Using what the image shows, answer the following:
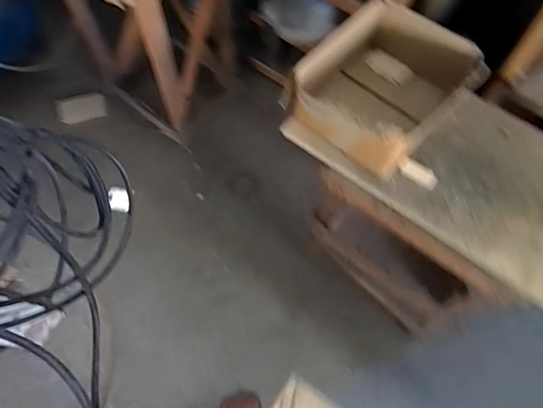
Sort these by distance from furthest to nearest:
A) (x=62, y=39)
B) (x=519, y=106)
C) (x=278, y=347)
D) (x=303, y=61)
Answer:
(x=62, y=39) > (x=278, y=347) > (x=519, y=106) > (x=303, y=61)

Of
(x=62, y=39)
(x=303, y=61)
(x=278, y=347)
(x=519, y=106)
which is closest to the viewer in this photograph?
(x=303, y=61)

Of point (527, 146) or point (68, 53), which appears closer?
point (527, 146)

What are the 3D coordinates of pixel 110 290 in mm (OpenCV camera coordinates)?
(-435, 233, 1220)

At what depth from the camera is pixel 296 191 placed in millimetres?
1295

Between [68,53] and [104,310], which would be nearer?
[104,310]

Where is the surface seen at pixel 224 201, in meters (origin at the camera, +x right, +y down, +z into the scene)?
(-0.139, -0.009, 1.317)

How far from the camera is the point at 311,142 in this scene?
782mm

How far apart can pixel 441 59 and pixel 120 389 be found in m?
1.080

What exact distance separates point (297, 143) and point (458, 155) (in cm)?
29.9

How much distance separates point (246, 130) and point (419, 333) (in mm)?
828

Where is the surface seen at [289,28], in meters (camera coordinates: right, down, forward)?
(0.050, -0.467, 1.116)

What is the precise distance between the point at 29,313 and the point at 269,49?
1.078m

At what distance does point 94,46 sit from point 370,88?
0.912 metres

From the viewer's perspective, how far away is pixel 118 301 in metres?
1.217

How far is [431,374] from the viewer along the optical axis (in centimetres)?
136.7

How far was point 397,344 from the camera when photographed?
3.927 ft

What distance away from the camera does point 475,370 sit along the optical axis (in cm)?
132.4

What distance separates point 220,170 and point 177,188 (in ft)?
0.457

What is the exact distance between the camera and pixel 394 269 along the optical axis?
3.220 feet

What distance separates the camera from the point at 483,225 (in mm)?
715

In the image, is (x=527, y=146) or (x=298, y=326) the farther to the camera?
(x=298, y=326)

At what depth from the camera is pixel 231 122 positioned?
144.9cm
